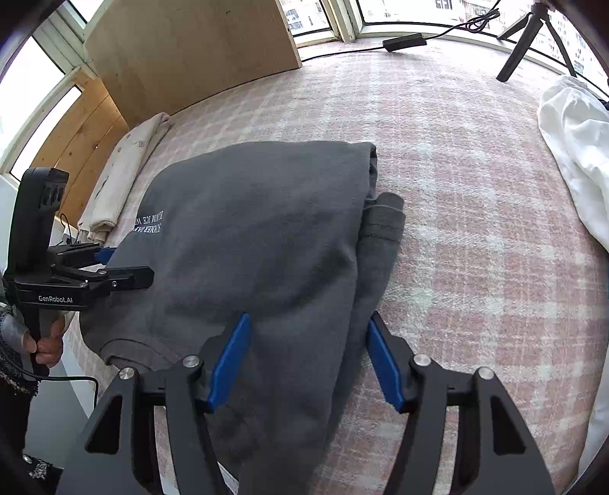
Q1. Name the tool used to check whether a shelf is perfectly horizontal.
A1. A spirit level

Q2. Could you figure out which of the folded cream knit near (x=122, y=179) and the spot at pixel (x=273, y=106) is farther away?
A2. That's the folded cream knit near (x=122, y=179).

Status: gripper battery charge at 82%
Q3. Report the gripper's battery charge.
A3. 82%

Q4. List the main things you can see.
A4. Grey garment, checked cloth, beige cloth, white fabric, wooden board, small black tripod, black cable, grippers, a hand

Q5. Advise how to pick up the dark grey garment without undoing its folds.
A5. Support it from underneath on both sides and lift it slowly and level.

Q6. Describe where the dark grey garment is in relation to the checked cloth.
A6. The dark grey garment is lying on top of the checked cloth.

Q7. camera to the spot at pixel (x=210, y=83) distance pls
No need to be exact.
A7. It's 35 centimeters away.

